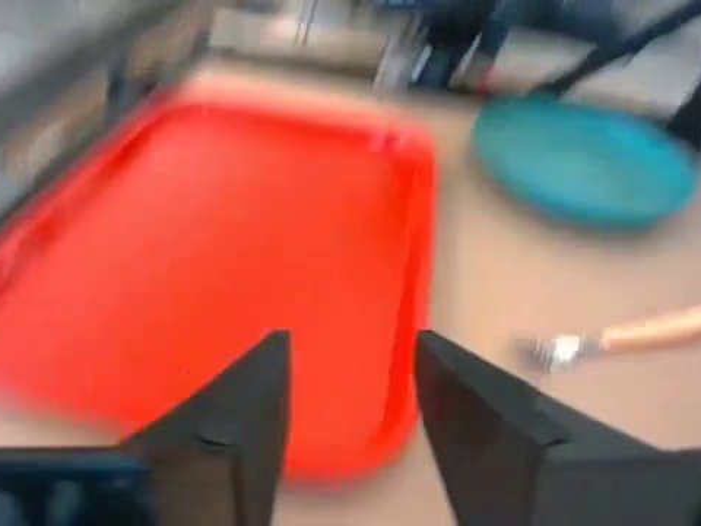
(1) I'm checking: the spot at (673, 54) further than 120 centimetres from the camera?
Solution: Nope
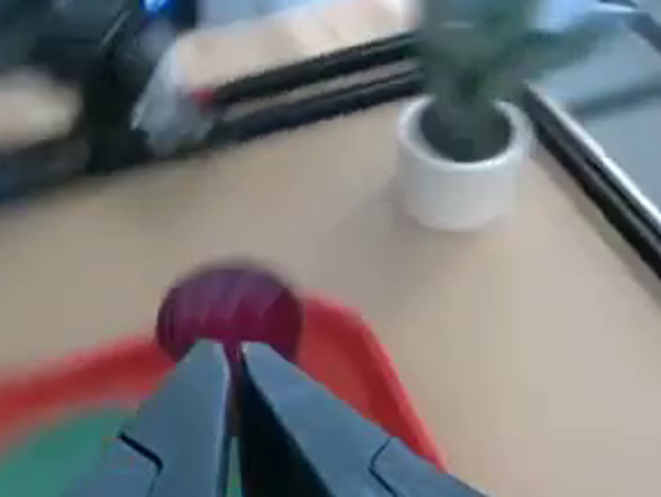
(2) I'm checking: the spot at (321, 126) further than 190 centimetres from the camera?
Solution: Nope
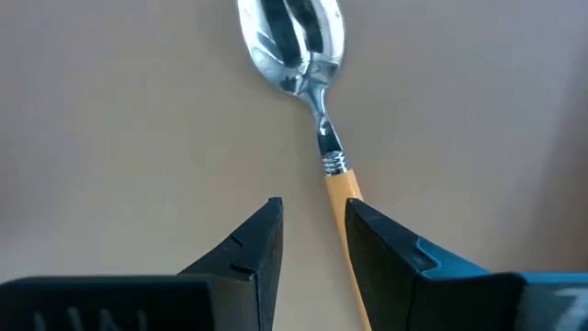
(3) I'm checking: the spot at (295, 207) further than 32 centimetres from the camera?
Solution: Nope
